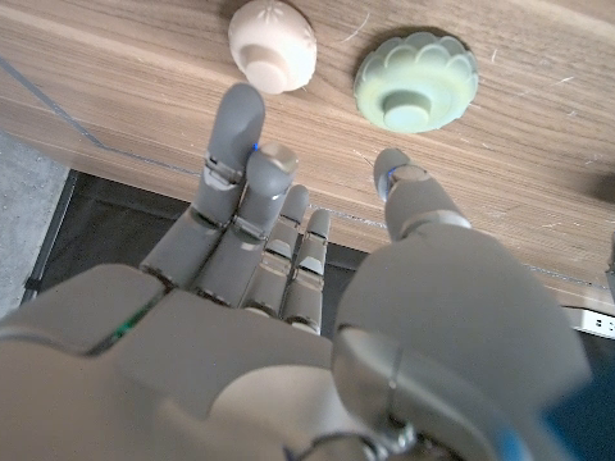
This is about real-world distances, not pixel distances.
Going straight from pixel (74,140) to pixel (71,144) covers 36 mm.
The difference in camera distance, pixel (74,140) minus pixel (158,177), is -90 mm.
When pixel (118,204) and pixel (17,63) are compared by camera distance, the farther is pixel (118,204).
